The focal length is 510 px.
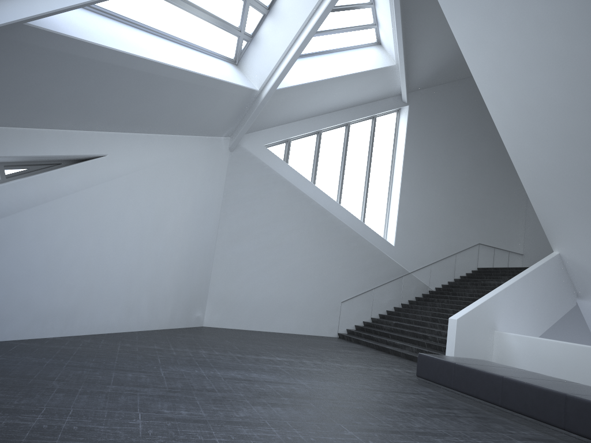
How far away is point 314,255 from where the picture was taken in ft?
59.3

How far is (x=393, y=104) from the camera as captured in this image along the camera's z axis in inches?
809

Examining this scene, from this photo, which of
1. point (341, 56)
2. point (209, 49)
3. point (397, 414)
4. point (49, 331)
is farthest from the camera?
point (341, 56)

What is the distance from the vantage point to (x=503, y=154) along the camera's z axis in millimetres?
24441

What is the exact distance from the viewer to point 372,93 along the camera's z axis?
1920 centimetres

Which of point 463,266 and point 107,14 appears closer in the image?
point 107,14

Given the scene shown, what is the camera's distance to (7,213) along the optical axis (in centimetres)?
805

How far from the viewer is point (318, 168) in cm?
1910

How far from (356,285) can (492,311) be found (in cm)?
648

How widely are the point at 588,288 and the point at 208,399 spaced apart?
14.5 m

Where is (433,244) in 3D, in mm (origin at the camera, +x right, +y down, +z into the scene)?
(5804, 981, 21489)

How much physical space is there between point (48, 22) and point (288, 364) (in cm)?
700

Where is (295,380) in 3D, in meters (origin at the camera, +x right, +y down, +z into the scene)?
(0.00, 2.53, 8.15)

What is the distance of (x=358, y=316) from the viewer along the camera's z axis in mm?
19051

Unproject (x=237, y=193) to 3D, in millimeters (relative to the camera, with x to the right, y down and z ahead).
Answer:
(-1871, -903, 16511)

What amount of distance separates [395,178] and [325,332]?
699cm

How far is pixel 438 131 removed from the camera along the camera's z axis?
72.1ft

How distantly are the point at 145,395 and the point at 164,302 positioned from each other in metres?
7.58

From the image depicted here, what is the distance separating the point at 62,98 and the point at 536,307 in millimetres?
13494

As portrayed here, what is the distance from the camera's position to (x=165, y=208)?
12.8 m

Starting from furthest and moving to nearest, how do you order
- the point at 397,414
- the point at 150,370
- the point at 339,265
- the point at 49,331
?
the point at 339,265, the point at 49,331, the point at 150,370, the point at 397,414

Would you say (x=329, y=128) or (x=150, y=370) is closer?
(x=150, y=370)

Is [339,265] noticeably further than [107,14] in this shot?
Yes
